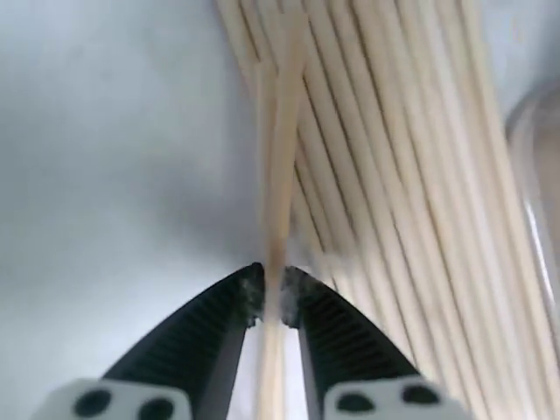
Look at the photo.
### What's the front-to-back distance from the chopstick at (278, 158) to the spot at (414, 339), relative to the camera? Roughly is fine. Reply in plain English.
The spot at (414, 339) sits 20 mm further back.

### Work out how far the spot at (204, 24) is from the chopstick at (278, 158). Roughly is fine. Reply in plain English.
Around 42 mm.

### Can you estimate how far the spot at (419, 218) is from the spot at (506, 397)? Roughly is fine. Reply in plain English.
Close to 81 mm.

